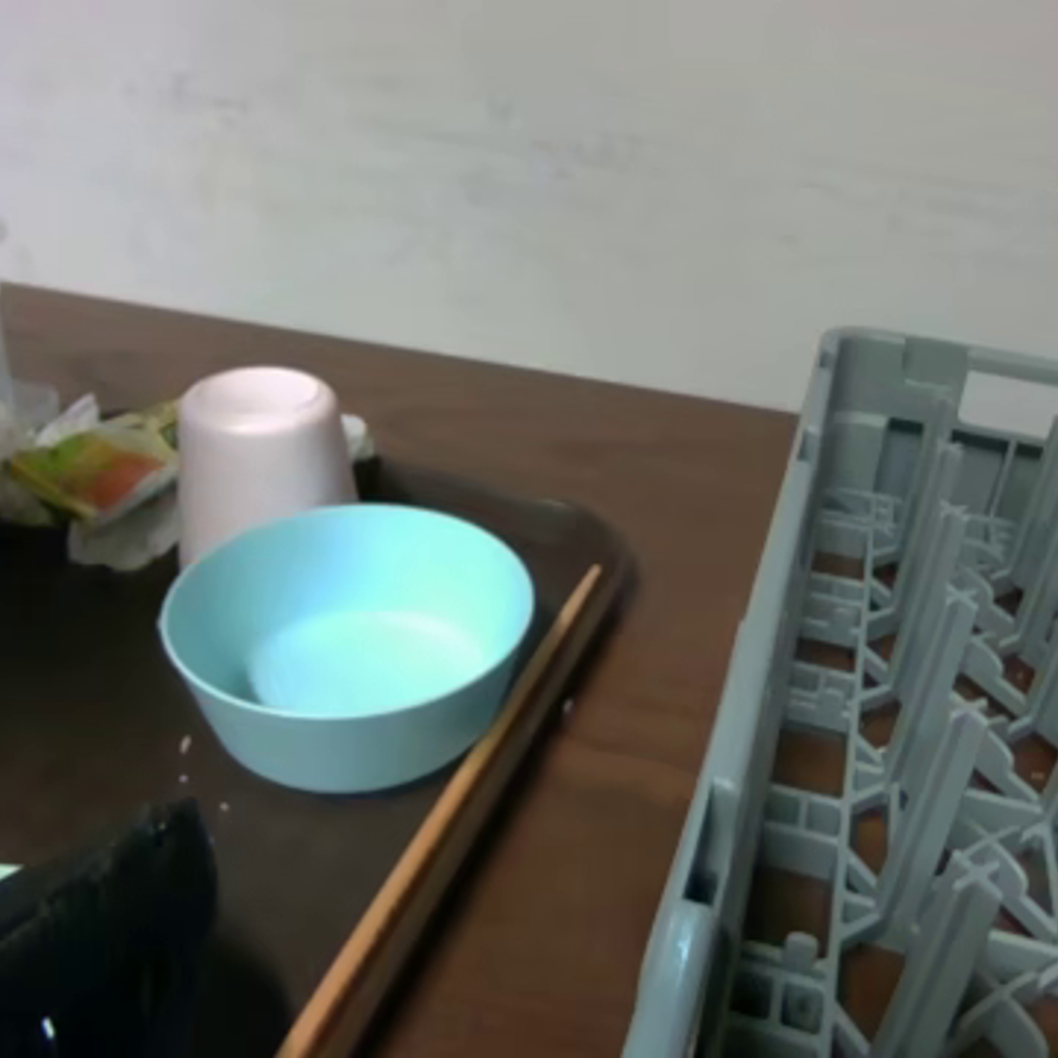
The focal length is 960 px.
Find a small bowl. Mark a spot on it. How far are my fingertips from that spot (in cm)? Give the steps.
Where the fingertips would meet: pixel (659, 875), depth ~ 9.5 cm
Small bowl: pixel (348, 621), depth ~ 37.1 cm
Forward = object depth - fingertip depth = 37.1 - 9.5 = 27.6 cm
Right of the fingertips ~ -12.2 cm
Down from the fingertips ~ 0.3 cm
Distance = sqrt(forward**2 + right**2 + down**2) = sqrt(27.6**2 + (-12.2)**2 + 0.3**2) = 30.2 cm
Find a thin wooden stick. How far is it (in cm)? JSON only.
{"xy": [348, 997], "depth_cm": 24.2}
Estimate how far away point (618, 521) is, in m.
0.473
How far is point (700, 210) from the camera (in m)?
0.568
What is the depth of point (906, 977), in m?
0.232
